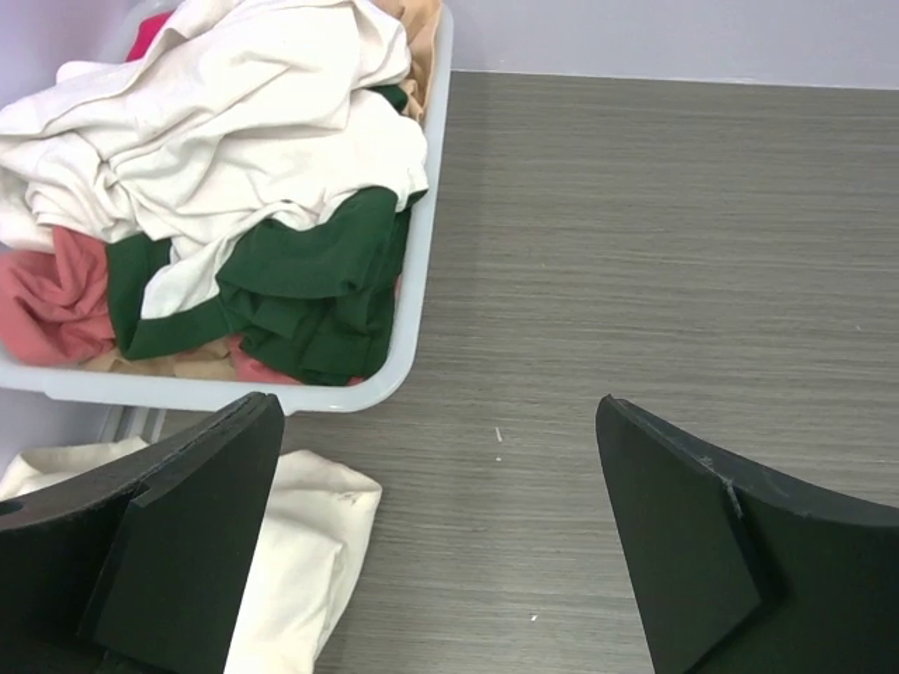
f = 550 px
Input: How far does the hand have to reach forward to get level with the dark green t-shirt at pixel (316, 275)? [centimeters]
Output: Still 14.2 centimeters.
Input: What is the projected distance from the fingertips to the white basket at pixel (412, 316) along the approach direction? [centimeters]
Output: About 13.1 centimeters.
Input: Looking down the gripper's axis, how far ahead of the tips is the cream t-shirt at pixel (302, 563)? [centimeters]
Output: The cream t-shirt at pixel (302, 563) is 1.9 centimeters ahead.
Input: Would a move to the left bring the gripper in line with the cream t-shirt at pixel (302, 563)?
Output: Yes.
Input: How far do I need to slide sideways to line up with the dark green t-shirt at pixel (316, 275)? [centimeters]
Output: 7.0 centimeters left, approximately.
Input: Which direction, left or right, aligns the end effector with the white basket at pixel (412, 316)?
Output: My answer: left.
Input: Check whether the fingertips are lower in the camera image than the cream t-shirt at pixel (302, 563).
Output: No.
